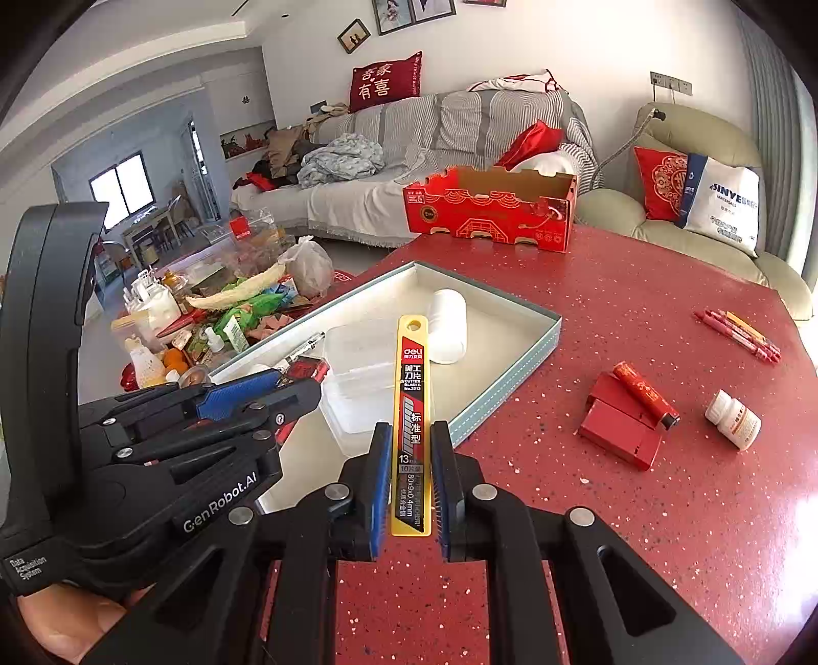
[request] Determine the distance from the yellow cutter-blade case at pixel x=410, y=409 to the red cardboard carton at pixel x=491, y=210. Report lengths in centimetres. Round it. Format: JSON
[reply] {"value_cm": 44}
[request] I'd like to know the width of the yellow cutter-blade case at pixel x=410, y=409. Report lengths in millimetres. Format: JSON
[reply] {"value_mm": 14}
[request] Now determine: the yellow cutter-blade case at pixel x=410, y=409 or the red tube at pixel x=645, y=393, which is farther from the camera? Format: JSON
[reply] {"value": "red tube"}
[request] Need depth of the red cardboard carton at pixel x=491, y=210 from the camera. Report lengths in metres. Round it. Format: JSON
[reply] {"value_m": 0.46}
